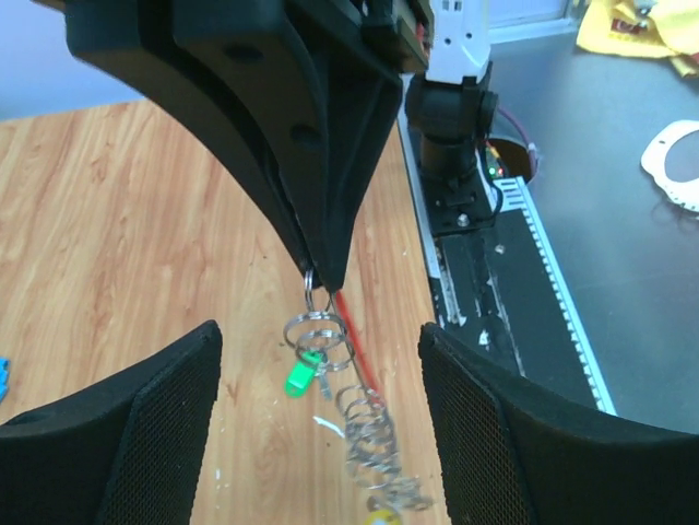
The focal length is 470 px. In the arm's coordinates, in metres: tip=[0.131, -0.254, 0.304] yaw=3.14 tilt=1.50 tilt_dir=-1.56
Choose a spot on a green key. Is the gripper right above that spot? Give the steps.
Green key: at (295, 385)
Where the gripper would land: (377, 500)
Offset right in the picture ≈ -0.072 m
Offset up in the picture ≈ 0.100 m
Picture right, in the arm's axes = (cos(yaw), sin(yaw)) = (cos(3.14), sin(3.14)) = (-1.000, 0.002)
Picture up, in the arm's axes = (-sin(yaw), cos(yaw)) = (-0.002, -1.000)
Move = offset right × picture right + offset up × picture up = -0.072 × (-1.000, 0.002) + 0.100 × (-0.002, -1.000) = (0.072, -0.100) m
Goal = tip + move = (0.131, -0.254) + (0.072, -0.100) = (0.203, -0.354) m
Distance to move = √(0.072² + (-0.100)²) = 0.123 m
Lined up (within 0.02 m)? 0.123 ≥ 0.02, so no
